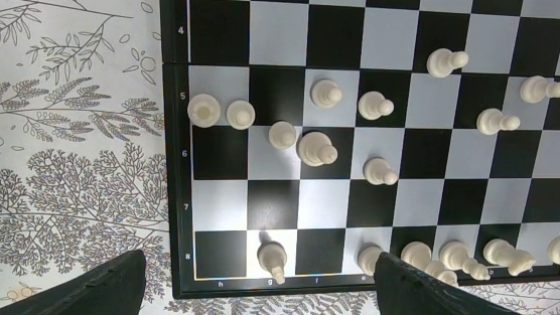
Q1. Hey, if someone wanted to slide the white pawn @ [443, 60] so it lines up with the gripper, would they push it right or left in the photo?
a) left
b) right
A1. a

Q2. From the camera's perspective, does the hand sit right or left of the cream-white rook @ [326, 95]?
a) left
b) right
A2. a

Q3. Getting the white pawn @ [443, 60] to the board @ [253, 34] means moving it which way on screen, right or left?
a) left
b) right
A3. a

